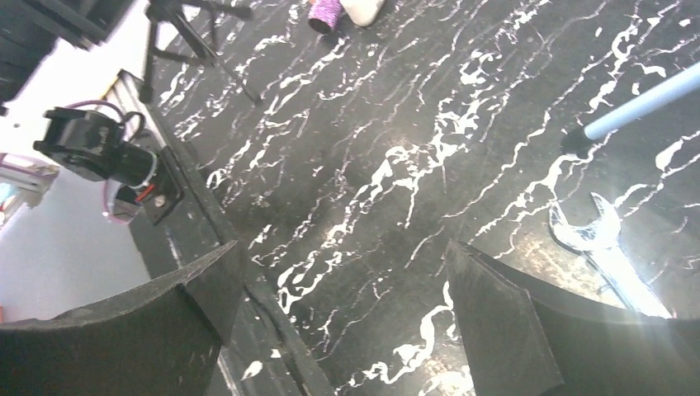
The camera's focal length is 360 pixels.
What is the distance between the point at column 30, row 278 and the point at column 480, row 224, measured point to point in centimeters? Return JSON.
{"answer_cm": 80.3}
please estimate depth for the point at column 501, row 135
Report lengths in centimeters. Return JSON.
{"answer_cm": 34.0}
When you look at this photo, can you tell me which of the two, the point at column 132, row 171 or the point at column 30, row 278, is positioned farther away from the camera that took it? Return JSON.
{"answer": "point at column 30, row 278"}
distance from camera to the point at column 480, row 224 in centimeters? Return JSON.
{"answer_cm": 32.3}
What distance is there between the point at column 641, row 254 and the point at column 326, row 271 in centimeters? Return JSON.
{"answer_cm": 27.1}
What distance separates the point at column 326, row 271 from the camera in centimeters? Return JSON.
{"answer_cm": 38.1}
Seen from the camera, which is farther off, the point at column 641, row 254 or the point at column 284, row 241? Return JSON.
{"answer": "point at column 284, row 241"}
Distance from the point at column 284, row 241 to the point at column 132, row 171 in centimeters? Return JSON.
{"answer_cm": 29.3}
